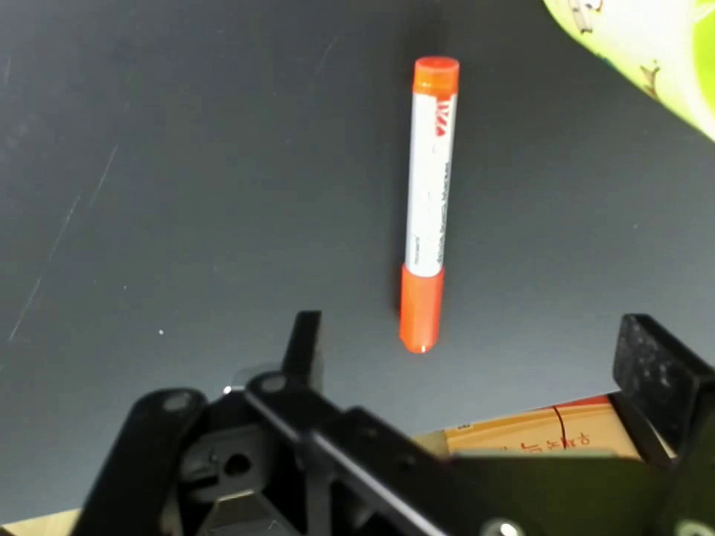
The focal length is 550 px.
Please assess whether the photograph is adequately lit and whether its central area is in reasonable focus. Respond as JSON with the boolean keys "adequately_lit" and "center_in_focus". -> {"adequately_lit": true, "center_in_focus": true}
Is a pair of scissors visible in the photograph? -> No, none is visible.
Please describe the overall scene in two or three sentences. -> A marker with an orange-red cap and end and a white label lies on a dark, lightly scratched surface. Part of a yellow-green item with a printed design is visible in the upper right corner, and a light brown item with red lettering appears near the bottom. Black gripper parts extend across the lower portion of the view.
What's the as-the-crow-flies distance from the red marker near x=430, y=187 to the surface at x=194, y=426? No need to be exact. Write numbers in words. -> fifteen centimetres
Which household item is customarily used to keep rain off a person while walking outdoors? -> An umbrella
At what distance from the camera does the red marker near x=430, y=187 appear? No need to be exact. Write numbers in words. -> twenty-two centimetres
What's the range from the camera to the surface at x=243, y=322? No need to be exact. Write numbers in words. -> twenty-eight centimetres
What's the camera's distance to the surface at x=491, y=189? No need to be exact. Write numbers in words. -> twenty-four centimetres
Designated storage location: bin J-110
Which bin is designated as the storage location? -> Bin J-110
